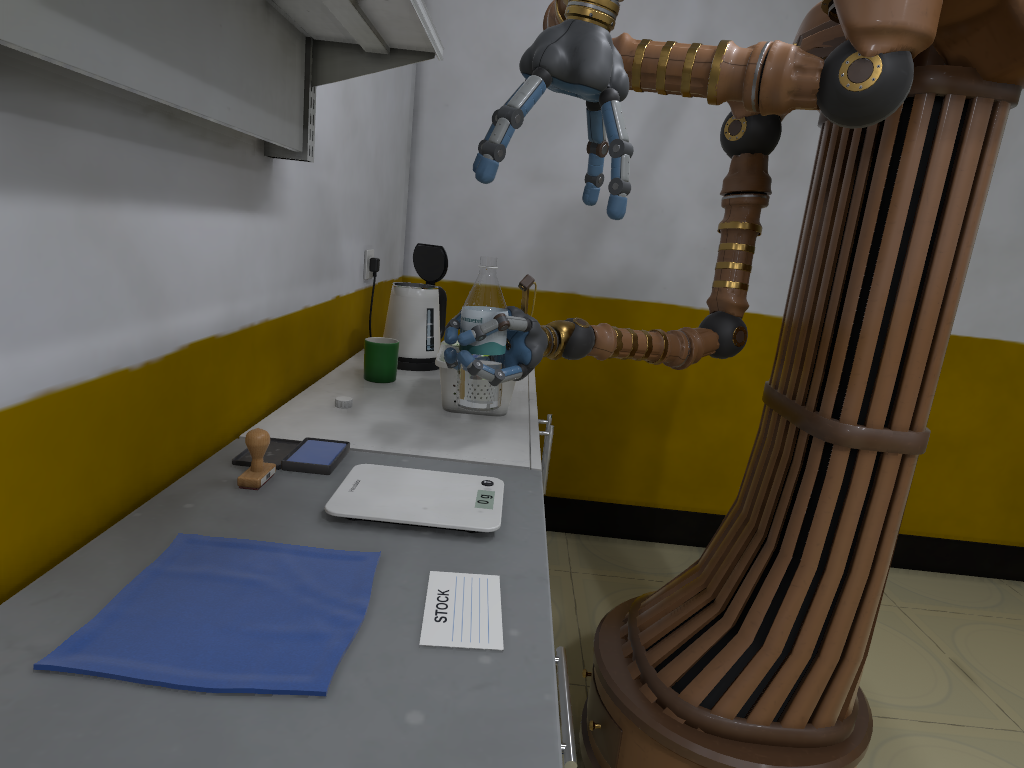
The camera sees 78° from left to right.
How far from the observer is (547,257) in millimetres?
2368

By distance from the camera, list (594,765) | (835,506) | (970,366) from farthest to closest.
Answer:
(970,366), (594,765), (835,506)

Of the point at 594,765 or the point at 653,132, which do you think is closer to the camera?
the point at 594,765

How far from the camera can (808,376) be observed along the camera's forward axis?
1223mm

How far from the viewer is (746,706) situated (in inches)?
48.35

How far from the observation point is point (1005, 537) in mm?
2586

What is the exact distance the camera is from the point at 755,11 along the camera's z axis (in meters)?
2.166

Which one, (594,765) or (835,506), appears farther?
(594,765)

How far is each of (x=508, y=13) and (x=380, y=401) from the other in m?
1.588

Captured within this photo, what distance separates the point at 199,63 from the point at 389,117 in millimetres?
1286

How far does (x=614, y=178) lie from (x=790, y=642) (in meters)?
0.981

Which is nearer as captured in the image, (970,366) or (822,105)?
(822,105)

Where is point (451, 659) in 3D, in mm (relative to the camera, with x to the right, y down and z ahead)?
(-53, 242, 558)

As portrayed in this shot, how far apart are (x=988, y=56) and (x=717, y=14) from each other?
1.448 metres

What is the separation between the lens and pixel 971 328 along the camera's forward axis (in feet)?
7.862

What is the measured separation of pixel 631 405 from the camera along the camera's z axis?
2491 mm

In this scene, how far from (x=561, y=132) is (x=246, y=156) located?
4.960 ft

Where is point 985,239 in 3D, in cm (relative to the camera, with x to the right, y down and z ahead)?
(173.2, -52.9, 232.2)

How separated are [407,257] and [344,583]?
187.0cm

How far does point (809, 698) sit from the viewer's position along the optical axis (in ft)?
3.952

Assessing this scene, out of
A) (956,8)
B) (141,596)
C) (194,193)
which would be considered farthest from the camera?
(956,8)

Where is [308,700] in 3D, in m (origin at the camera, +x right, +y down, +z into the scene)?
(-0.158, 0.246, 0.494)

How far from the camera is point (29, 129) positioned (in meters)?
0.558
